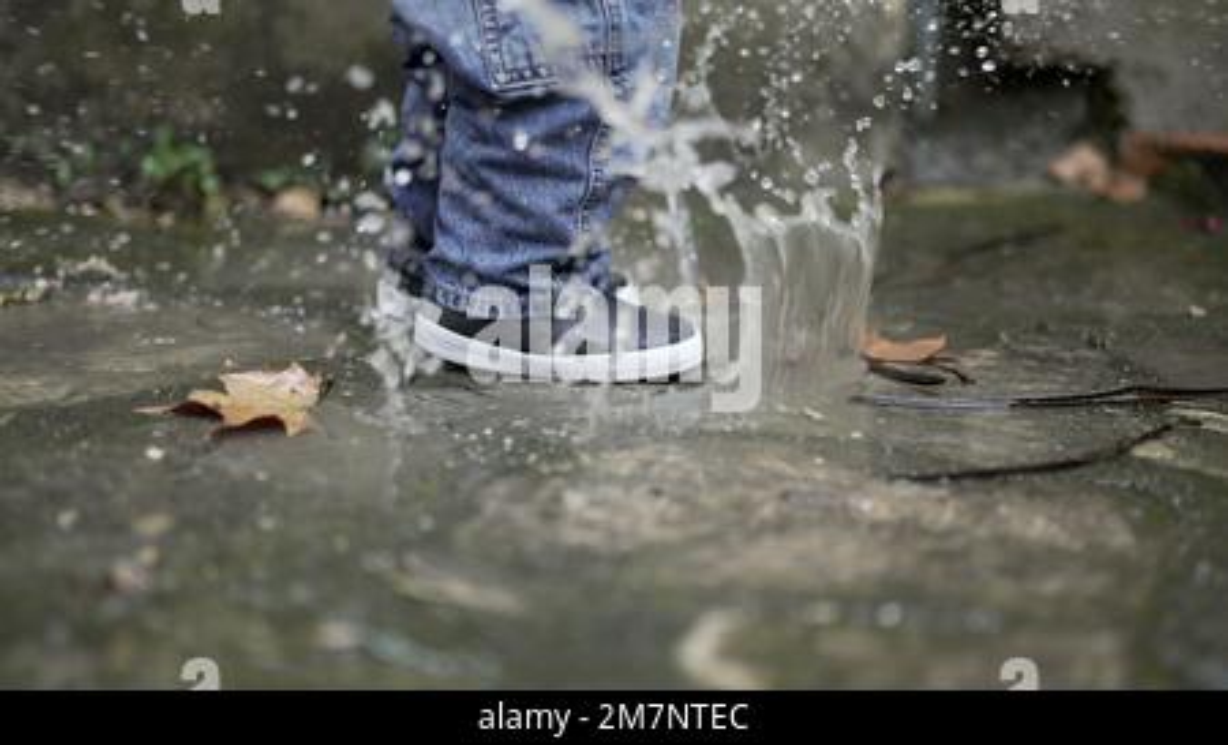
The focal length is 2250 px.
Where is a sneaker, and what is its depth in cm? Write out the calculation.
Location: (566, 342)
Opposite edges: (416, 339), (702, 347)
Size in pixels = sqrt((702 - 416)^2 + (347 - 339)^2) = 286 px
Actual size: about 17.7 cm
Distance = focal length * actual size / size in pixels = 2250 * 17.7 / 286 = 139.2 cm
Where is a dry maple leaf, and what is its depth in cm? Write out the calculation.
Location: (255, 399)
Opposite edges: (140, 410), (320, 394)
Size in pixels = sqrt((320 - 140)^2 + (410 - 394)^2) = 181 px
Actual size: about 10.3 cm
Distance = focal length * actual size / size in pixels = 2250 * 10.3 / 181 = 128.0 cm
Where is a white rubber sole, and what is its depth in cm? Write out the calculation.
Location: (560, 361)
Opposite edges: (416, 342), (699, 367)
Size in pixels = sqrt((699 - 416)^2 + (367 - 342)^2) = 284 px
Actual size: about 17.5 cm
Distance = focal length * actual size / size in pixels = 2250 * 17.5 / 284 = 138.6 cm
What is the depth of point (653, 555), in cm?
108.8
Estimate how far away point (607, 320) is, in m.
1.40
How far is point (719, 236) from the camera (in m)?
1.78
